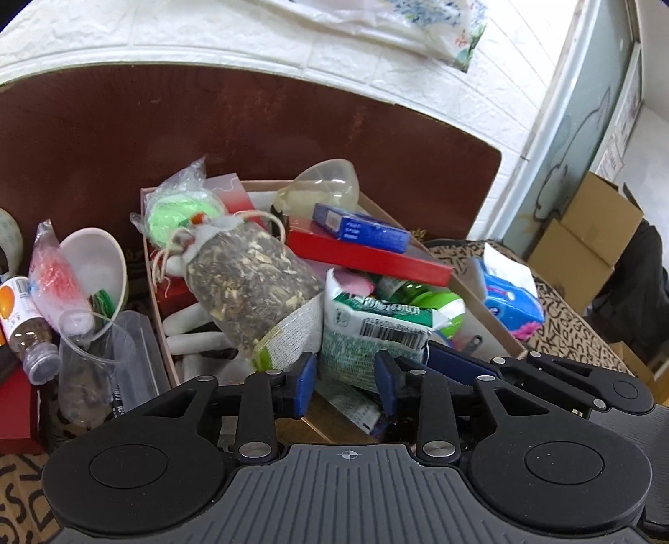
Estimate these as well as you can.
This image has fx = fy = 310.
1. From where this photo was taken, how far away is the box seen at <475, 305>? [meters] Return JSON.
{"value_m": 0.293}
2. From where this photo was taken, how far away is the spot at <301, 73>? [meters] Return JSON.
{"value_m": 0.304}
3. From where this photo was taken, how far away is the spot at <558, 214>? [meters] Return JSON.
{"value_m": 1.181}
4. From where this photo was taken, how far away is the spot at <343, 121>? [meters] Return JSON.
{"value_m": 0.350}
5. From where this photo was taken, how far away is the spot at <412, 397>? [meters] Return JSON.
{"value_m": 0.096}
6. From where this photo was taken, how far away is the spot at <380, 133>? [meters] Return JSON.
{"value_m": 0.392}
